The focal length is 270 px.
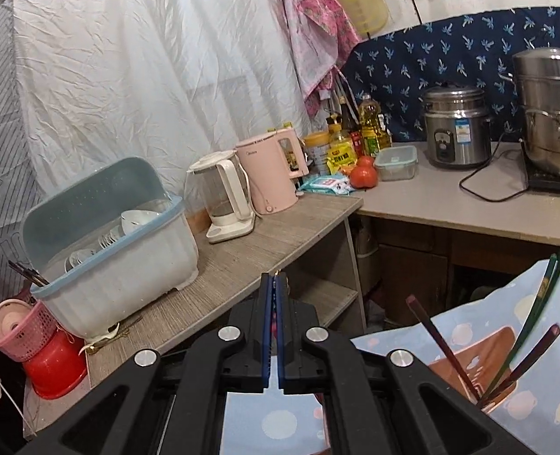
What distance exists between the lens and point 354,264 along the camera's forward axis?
34.12 inches

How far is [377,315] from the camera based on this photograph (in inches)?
44.82

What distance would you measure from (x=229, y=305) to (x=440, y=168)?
0.798 m

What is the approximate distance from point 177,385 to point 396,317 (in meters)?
1.180

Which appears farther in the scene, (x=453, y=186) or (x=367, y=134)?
(x=367, y=134)

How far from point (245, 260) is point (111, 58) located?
69.3cm

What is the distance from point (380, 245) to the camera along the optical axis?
91.8cm

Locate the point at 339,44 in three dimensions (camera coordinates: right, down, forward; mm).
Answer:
(283, -836, 1025)

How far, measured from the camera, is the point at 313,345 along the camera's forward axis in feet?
0.248

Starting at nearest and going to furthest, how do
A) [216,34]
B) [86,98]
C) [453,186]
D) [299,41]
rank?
[86,98]
[453,186]
[216,34]
[299,41]

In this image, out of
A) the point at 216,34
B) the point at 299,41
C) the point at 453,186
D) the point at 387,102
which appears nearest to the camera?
the point at 453,186

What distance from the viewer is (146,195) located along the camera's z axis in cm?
64.3

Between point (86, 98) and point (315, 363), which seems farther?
point (86, 98)

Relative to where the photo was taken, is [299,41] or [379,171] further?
[299,41]

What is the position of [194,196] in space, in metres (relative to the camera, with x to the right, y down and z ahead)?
(-0.278, -0.099, 0.850)

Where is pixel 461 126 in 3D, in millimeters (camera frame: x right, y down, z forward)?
(560, -299, 656)

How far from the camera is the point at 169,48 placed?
68.5cm

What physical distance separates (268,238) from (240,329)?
2.047ft

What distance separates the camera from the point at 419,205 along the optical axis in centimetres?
65.7

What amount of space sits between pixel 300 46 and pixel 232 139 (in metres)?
0.543

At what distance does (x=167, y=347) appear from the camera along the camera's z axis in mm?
446

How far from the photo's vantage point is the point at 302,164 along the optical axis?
0.807 metres

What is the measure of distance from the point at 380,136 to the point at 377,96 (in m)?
0.319
